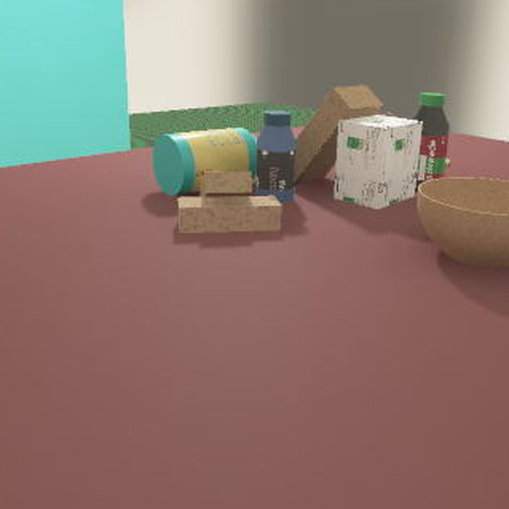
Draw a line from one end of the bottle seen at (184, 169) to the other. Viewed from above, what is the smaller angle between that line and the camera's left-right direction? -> 38°
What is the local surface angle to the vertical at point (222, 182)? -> 24°
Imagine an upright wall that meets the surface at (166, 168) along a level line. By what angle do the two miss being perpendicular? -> 90°
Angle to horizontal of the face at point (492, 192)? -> 82°
